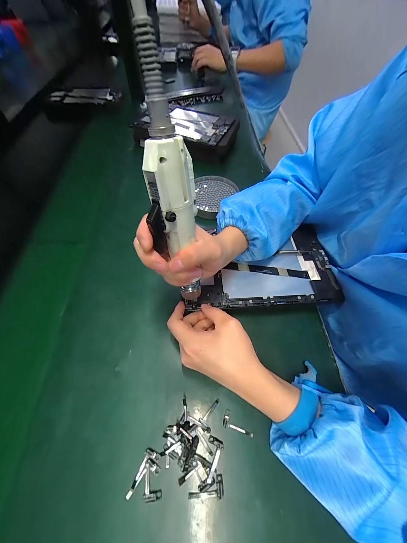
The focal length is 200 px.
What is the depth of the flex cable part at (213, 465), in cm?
22.2
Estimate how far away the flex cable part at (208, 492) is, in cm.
21.4
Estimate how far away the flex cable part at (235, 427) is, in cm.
24.3
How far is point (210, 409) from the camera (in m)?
0.247
